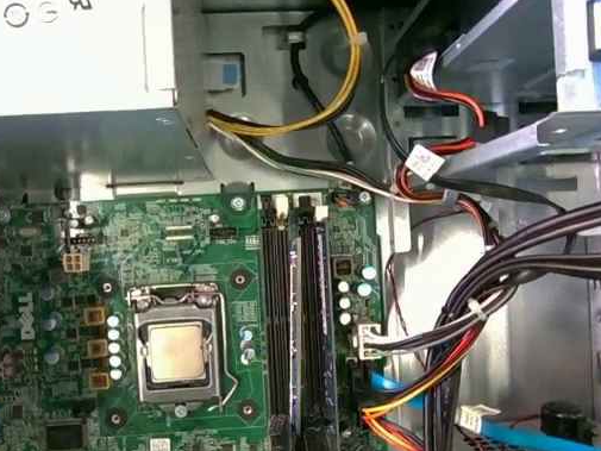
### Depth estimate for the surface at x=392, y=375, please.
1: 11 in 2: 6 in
1

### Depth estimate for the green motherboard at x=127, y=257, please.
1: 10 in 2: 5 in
1

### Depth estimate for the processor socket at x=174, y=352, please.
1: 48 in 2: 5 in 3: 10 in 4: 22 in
3

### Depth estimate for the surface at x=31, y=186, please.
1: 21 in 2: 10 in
2

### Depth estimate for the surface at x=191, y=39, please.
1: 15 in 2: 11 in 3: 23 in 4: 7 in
4

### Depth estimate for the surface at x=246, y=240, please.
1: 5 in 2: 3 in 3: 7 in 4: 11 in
4

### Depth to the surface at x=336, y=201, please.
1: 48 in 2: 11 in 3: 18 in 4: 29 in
2

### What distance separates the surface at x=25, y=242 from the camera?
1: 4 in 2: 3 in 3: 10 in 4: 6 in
3

